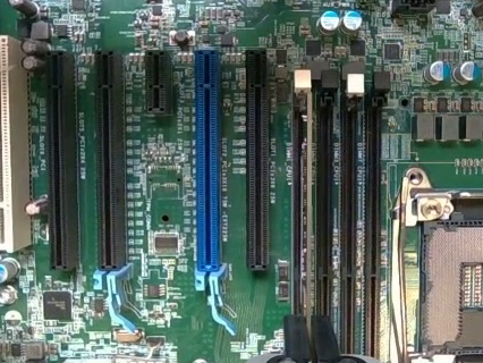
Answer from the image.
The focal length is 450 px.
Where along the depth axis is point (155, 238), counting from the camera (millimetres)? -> about 196 millimetres
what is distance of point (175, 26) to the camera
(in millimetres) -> about 189 millimetres
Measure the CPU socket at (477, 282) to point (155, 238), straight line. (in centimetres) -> about 14.1 centimetres
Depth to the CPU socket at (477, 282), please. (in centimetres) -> about 18.8 centimetres
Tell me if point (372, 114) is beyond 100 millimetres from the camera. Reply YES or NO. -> YES
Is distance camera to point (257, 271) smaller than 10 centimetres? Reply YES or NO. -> NO
